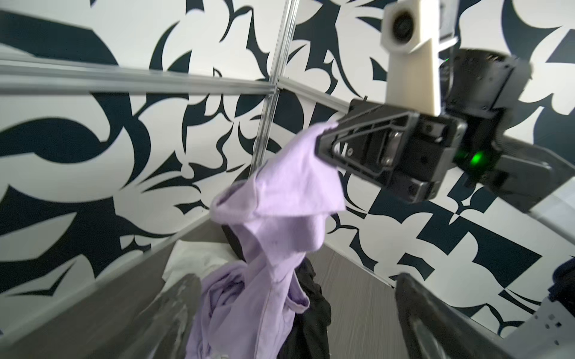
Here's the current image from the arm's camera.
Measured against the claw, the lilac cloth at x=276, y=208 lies left.
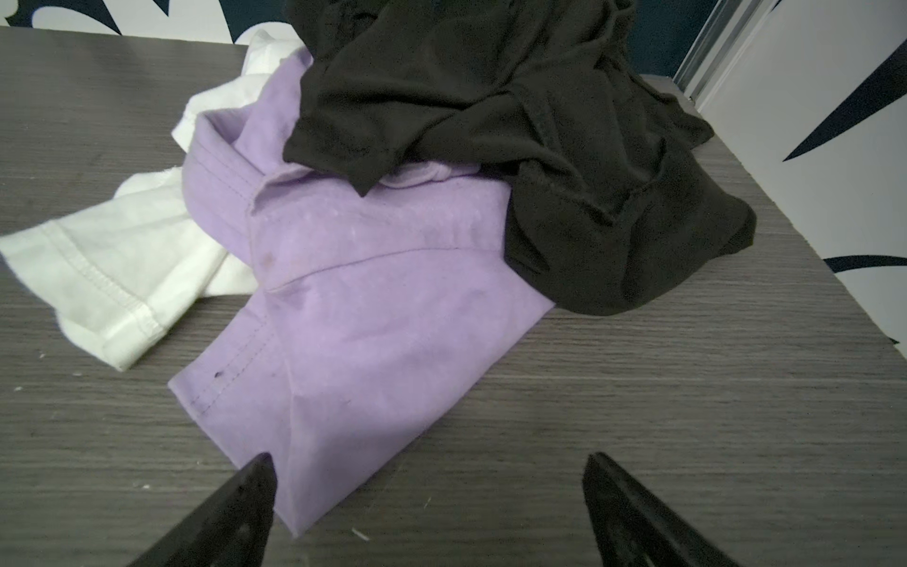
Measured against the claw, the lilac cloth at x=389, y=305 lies left.
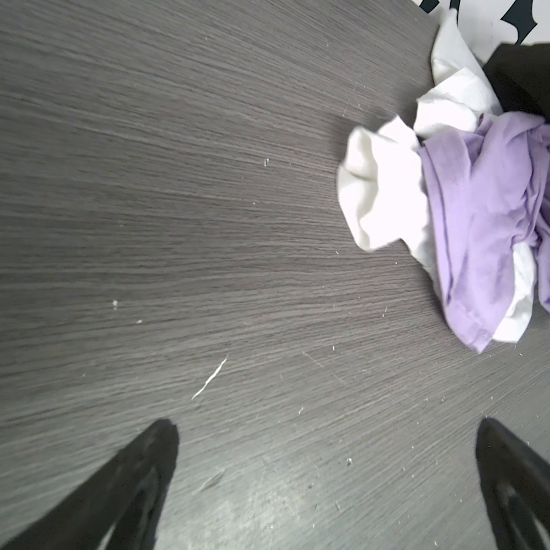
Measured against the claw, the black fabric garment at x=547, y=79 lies right.
